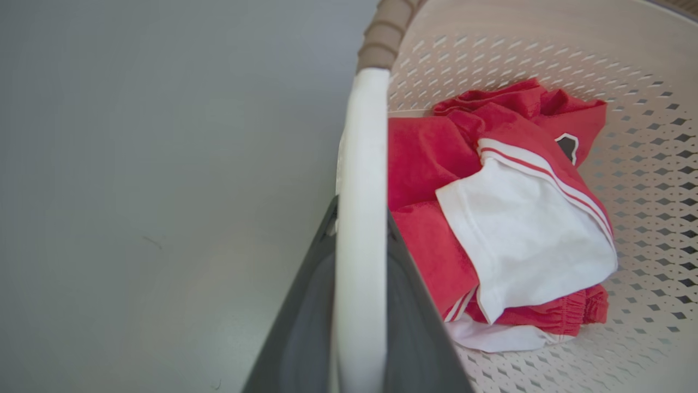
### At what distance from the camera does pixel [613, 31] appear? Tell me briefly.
The camera sees pixel [613, 31] at a depth of 15.2 centimeters.

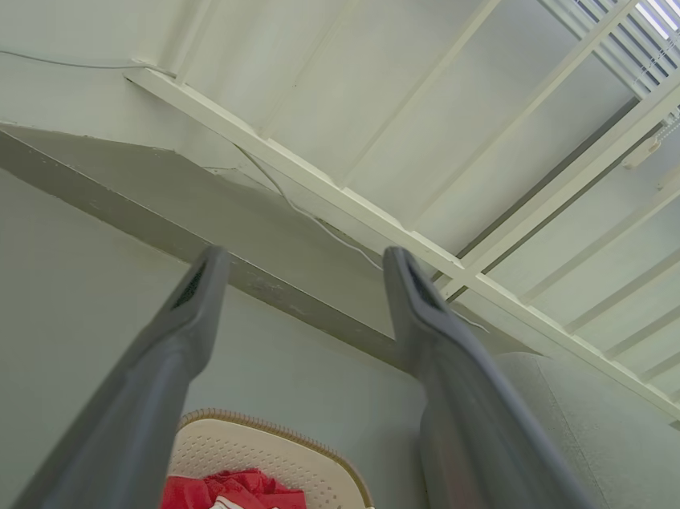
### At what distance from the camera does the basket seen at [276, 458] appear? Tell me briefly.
The camera sees the basket seen at [276, 458] at a depth of 52.4 centimeters.

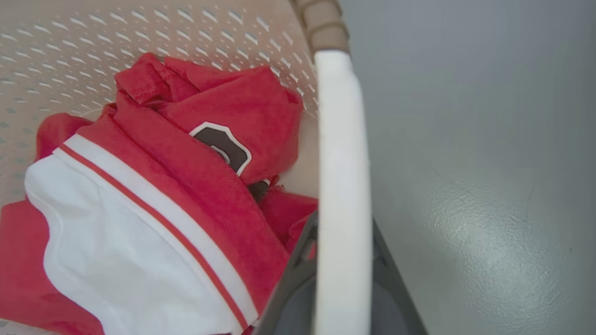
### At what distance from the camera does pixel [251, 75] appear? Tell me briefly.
The camera sees pixel [251, 75] at a depth of 17.5 centimeters.

